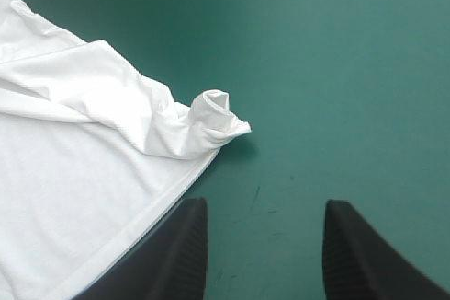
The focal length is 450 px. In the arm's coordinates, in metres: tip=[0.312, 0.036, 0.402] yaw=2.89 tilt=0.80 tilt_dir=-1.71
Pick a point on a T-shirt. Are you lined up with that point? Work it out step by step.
T-shirt: at (49, 162)
Spot straight below the gripper: (300, 297)
Offset right in the picture ≈ -0.261 m
Offset up in the picture ≈ 0.130 m
Picture right, in the arm's axes = (cos(yaw), sin(yaw)) = (cos(2.89), sin(2.89)) = (-0.969, 0.249)
Picture up, in the arm's axes = (-sin(yaw), cos(yaw)) = (-0.249, -0.969)
Move = offset right × picture right + offset up × picture up = -0.261 × (-0.969, 0.249) + 0.130 × (-0.249, -0.969) = (0.221, -0.191) m
Target = tip + move = (0.312, 0.036) + (0.221, -0.191) = (0.533, -0.155) m
Length of the move = √(0.221² + (-0.191)²) = 0.292 m
Lined up (within 0.02 m)? 0.292 ≥ 0.02, so no
